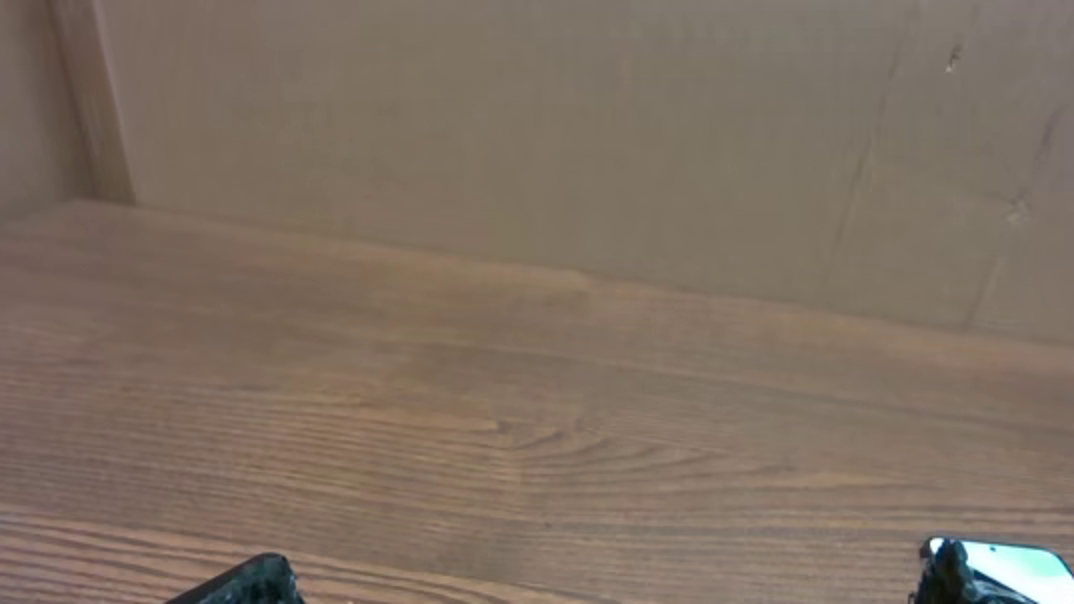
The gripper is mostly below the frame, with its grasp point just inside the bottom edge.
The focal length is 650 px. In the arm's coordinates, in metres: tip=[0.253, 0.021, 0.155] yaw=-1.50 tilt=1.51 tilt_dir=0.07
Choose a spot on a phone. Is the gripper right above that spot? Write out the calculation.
Phone: pixel (1027, 569)
Spot straight below the gripper: below the image
Offset right in the image ≈ 0.240 m
Offset up in the image ≈ 0.175 m
Image right, in the arm's axes = (cos(yaw), sin(yaw)) = (cos(-1.50), sin(-1.50)) = (0.071, -0.997)
Image up, in the arm's axes = (-sin(yaw), cos(yaw)) = (0.997, 0.071)
Move = offset right × image right + offset up × image up = 0.240 × (0.071, -0.997) + 0.175 × (0.997, 0.071) = (0.192, -0.227) m
Target = tip + move = (0.253, 0.021) + (0.192, -0.227) = (0.445, -0.206) m
Distance to move = √(0.192² + (-0.227)²) = 0.297 m
Lined up (within 0.02 m)? 0.297 ≥ 0.02, so no
